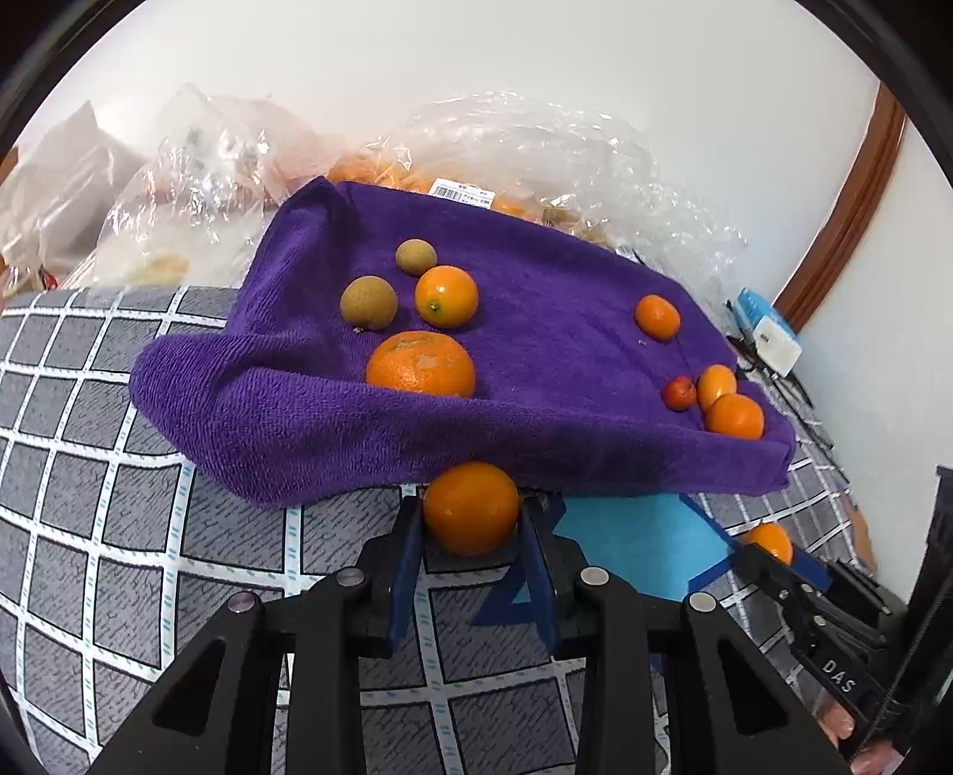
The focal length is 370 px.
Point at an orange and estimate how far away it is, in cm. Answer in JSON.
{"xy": [471, 504], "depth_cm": 10.7}
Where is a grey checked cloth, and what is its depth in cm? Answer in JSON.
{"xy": [167, 531], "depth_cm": 8.7}
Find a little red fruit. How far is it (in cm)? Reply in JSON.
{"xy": [679, 394], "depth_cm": 20.6}
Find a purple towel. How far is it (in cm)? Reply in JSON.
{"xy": [269, 405], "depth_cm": 9.1}
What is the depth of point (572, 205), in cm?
32.8
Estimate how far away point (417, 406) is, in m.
0.11
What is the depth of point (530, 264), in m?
0.28
